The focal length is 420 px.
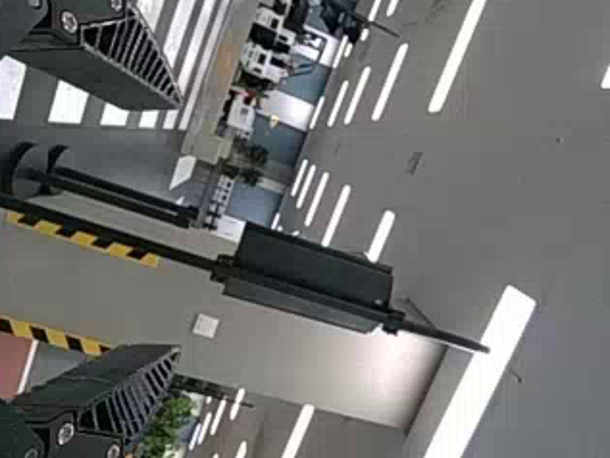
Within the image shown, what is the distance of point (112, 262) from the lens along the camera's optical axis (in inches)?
90.90

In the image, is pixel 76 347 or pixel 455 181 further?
pixel 455 181

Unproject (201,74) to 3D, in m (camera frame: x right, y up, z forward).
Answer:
(-1.360, 2.047, 5.573)

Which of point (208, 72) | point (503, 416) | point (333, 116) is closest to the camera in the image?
point (503, 416)

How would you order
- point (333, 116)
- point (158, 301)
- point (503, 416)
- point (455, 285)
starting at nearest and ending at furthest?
point (503, 416) → point (158, 301) → point (455, 285) → point (333, 116)

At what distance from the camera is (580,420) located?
159.4 cm

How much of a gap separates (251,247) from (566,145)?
5.904 feet

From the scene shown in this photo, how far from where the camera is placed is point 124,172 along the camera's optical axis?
3.884 m

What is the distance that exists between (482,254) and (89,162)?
2756 millimetres

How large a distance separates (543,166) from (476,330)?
1.037m

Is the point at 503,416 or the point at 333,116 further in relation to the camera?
the point at 333,116

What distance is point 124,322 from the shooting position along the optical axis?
2378mm

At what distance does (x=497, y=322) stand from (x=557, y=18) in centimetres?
204.9

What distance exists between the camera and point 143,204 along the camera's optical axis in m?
2.379

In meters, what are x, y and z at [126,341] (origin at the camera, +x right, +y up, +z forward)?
(-0.996, -0.631, 2.398)

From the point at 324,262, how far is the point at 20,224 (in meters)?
1.581

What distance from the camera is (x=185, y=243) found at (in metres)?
2.512

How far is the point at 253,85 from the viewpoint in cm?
858.1

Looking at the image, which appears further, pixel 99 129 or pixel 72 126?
pixel 99 129

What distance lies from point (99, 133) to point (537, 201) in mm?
2890

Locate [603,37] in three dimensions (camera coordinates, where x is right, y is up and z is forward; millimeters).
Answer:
(1643, 1058, 2160)

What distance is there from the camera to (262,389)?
2.528 m

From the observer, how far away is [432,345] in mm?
2585
